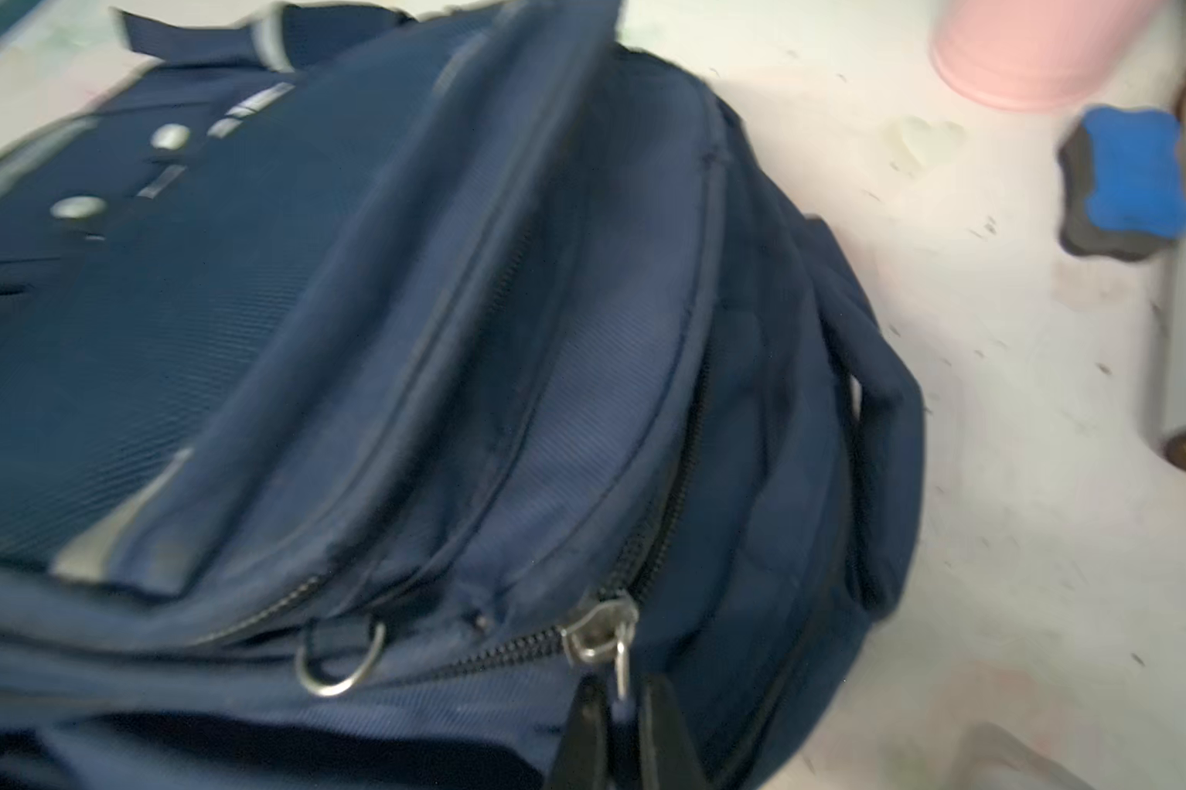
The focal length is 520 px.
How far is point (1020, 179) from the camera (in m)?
0.260
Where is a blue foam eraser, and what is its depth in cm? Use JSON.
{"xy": [1126, 175], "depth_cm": 22.7}
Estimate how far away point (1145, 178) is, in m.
0.225
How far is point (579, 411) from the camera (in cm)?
10.2
